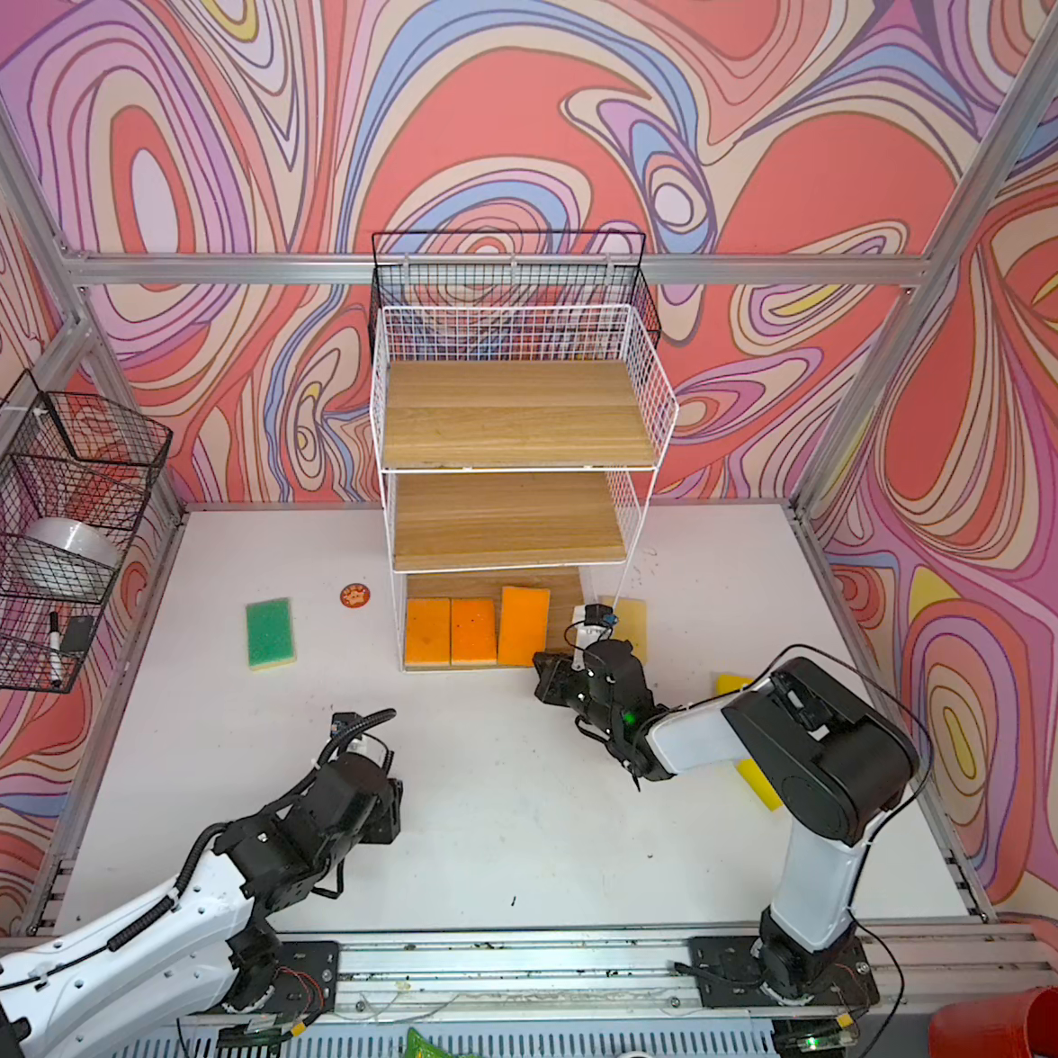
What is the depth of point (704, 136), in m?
0.836
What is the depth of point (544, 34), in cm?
76.2
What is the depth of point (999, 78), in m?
0.783
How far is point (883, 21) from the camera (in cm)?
74.8
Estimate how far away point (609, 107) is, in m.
0.813
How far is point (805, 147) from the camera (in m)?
0.840
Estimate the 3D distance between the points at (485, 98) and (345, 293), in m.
0.311
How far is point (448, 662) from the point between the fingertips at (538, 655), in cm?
13.5
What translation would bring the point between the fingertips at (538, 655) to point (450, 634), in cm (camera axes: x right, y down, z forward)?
-13.2, -2.7, 3.5
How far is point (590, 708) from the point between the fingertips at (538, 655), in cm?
16.4
